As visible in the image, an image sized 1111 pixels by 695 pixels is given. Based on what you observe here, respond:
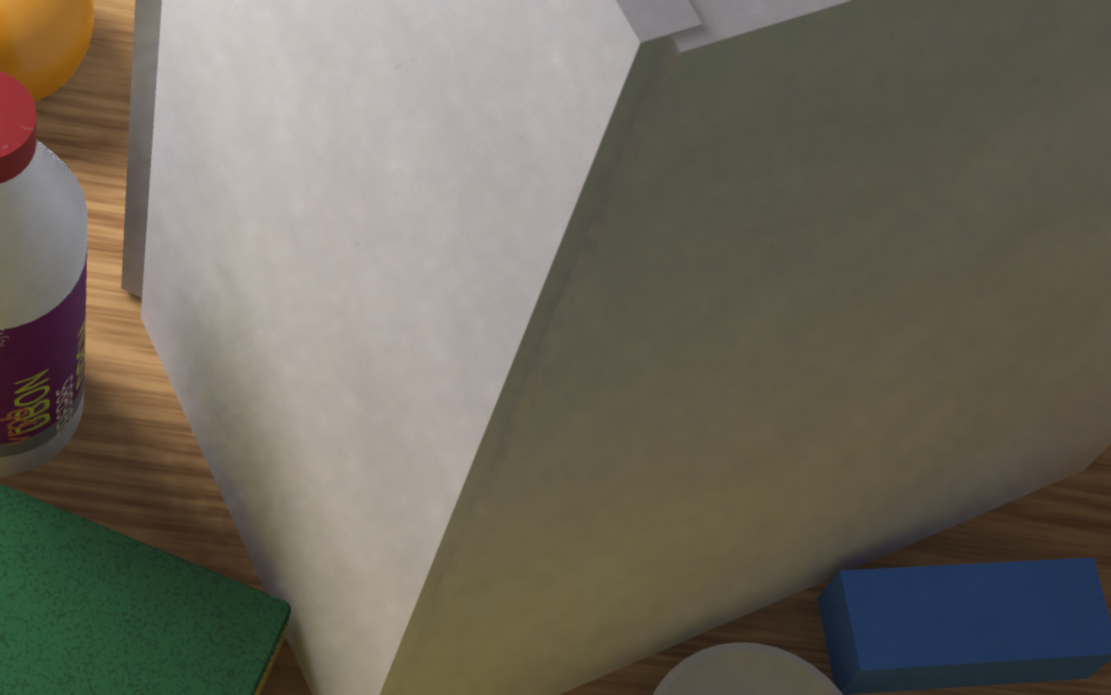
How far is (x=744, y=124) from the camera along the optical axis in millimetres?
370

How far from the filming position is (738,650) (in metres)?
0.70

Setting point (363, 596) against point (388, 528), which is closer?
point (388, 528)

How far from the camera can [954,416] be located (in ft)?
2.04

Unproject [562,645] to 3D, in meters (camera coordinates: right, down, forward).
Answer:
(0.002, 0.091, 0.643)

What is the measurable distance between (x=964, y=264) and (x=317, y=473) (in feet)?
0.64

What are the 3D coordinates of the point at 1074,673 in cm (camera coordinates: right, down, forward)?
(18.2, 11.4, 73.7)

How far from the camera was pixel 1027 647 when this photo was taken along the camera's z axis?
71.6cm

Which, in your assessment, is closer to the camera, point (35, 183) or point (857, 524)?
point (35, 183)

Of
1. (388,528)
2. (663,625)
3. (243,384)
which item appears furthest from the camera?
(663,625)

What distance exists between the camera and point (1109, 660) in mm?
728

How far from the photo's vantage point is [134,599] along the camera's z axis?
2.151 feet

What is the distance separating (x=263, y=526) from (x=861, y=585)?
0.20 m

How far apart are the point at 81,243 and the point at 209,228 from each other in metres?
0.04

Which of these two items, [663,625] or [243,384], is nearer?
[243,384]

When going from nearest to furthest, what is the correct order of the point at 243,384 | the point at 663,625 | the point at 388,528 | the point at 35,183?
the point at 388,528
the point at 35,183
the point at 243,384
the point at 663,625

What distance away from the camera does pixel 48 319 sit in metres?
0.62

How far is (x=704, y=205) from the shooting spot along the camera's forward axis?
1.291 ft

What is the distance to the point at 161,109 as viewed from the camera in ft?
2.02

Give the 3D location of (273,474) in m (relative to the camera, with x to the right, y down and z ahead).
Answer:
(-0.085, 0.039, 0.636)

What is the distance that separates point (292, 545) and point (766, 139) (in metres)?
0.30

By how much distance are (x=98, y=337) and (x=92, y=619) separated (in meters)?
0.12

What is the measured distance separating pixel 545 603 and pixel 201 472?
0.17 m
